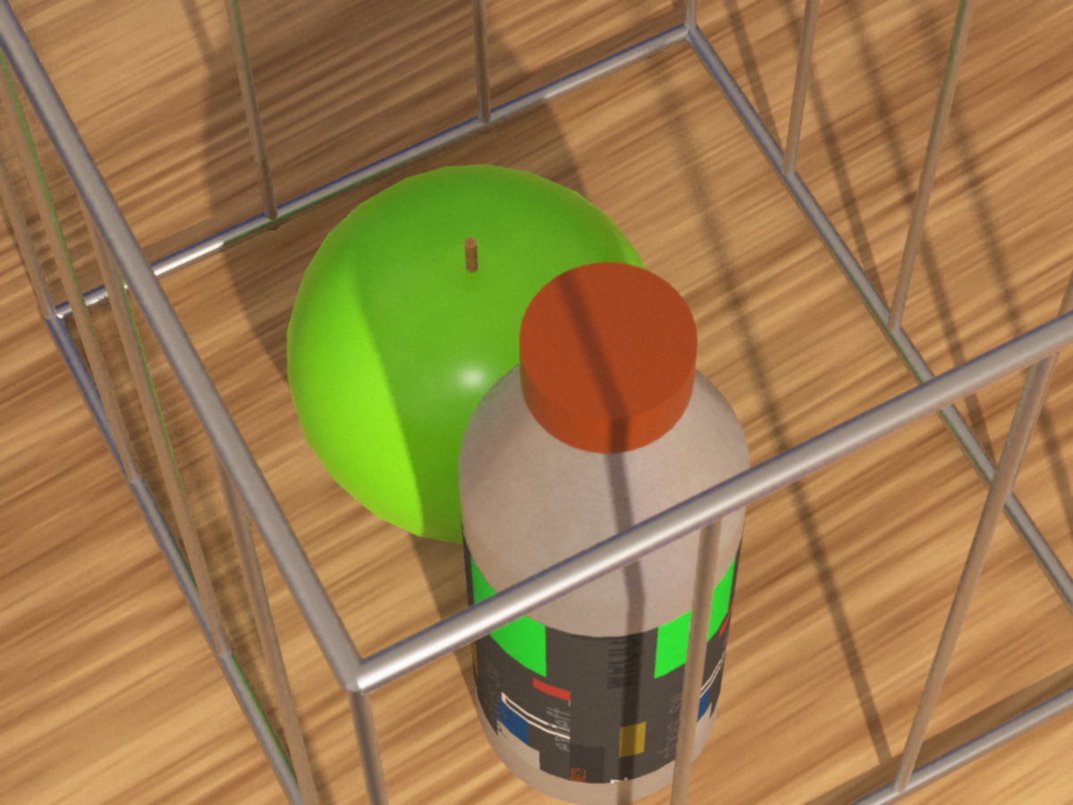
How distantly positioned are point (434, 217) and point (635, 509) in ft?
0.388

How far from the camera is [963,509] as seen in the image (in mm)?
622

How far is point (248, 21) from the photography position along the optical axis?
2.247ft

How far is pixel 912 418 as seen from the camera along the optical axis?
1.306 ft

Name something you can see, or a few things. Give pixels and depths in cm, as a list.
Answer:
- bottle (572, 487): 47.3 cm

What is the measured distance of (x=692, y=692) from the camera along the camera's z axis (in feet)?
1.500

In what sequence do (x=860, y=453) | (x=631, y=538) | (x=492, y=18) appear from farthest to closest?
(x=492, y=18)
(x=860, y=453)
(x=631, y=538)

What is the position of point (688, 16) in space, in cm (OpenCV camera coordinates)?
(3.8, -9.5, 67.2)

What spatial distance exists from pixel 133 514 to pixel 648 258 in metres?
0.137

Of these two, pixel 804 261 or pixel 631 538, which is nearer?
pixel 631 538

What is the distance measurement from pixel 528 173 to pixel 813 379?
0.093 metres

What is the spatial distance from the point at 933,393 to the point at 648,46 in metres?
0.291

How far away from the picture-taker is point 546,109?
67.2cm

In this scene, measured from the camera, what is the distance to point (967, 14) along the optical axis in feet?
1.716

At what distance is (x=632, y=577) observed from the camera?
0.486 metres

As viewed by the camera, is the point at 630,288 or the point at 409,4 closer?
the point at 630,288

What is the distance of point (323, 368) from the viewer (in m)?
0.572

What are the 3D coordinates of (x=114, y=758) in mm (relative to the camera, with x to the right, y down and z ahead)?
(-93, 78, 597)
